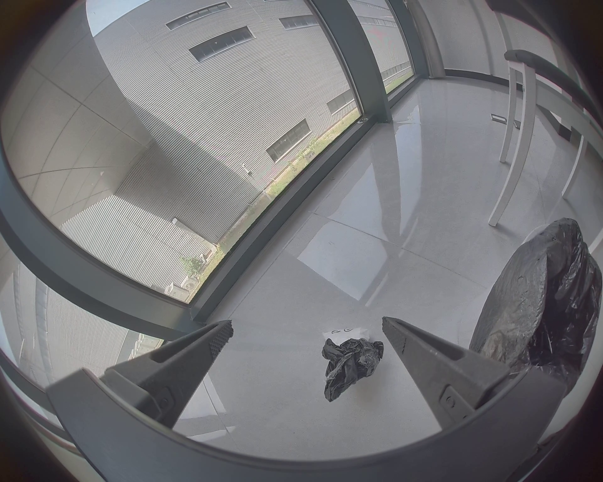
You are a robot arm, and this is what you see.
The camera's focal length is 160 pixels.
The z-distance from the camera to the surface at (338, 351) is 22.1 cm.
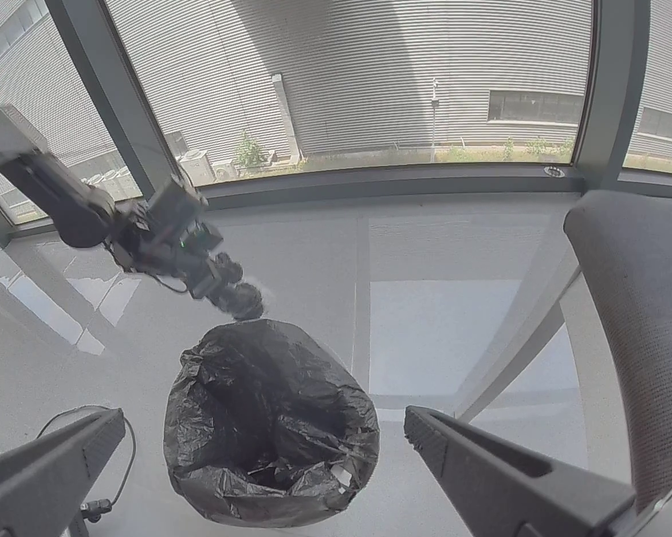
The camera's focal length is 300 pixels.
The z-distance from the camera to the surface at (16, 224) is 97.0 cm.
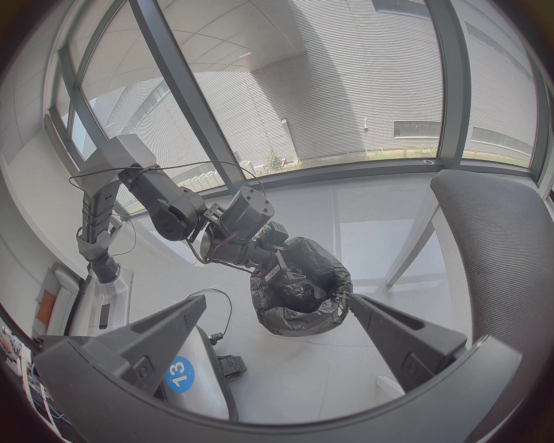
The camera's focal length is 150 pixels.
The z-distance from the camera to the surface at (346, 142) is 73.8 cm.
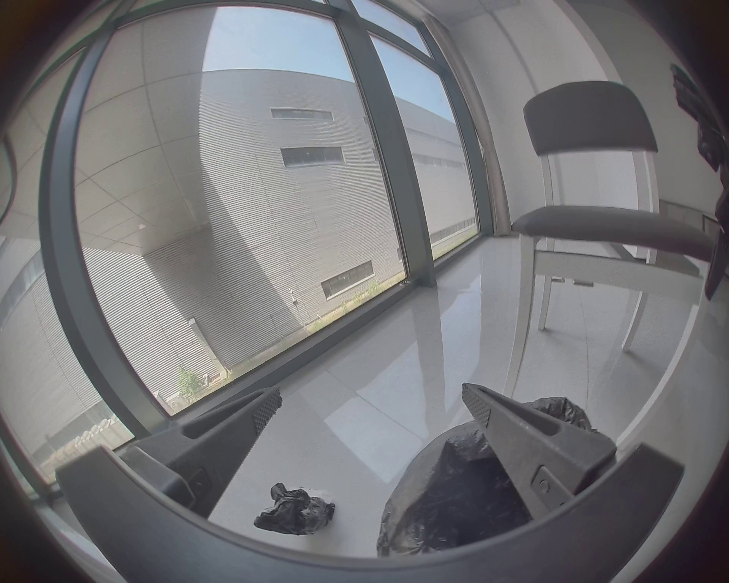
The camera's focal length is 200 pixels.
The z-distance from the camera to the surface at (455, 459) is 15.5 cm.
